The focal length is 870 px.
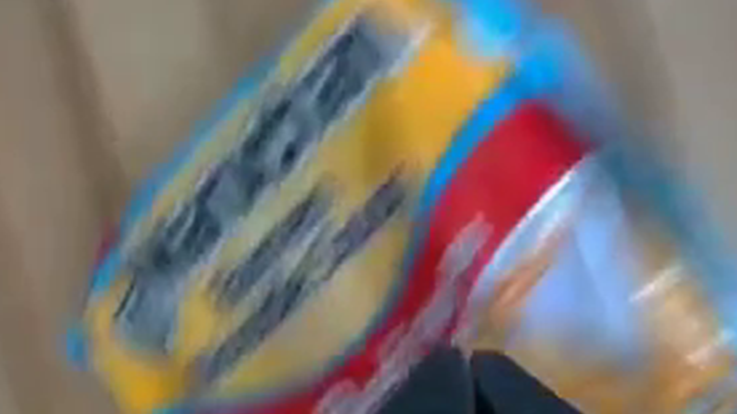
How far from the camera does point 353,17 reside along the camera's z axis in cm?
16.3

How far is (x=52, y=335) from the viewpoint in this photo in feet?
0.81

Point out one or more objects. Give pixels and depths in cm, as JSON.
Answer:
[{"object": "blue-edged packet", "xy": [420, 265], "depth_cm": 15.6}]

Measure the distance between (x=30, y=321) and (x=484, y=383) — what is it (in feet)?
0.63

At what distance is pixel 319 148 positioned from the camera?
0.17 metres

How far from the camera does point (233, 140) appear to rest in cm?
17.5

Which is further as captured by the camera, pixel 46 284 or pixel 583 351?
pixel 46 284

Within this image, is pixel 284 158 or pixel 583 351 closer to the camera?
pixel 583 351

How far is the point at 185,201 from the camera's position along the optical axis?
0.18m

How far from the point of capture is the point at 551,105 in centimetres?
15.3

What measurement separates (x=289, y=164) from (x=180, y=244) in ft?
0.11

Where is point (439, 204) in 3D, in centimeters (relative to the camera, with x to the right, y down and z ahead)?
(1.3, 0.0, 15.4)

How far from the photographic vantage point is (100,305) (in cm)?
19.9

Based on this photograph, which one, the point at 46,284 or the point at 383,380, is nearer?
the point at 383,380

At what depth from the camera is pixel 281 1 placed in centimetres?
19.8

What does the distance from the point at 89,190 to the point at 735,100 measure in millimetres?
160

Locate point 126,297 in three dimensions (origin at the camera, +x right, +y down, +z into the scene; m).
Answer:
(-0.054, 0.020, 0.195)

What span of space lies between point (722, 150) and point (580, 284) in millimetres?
44
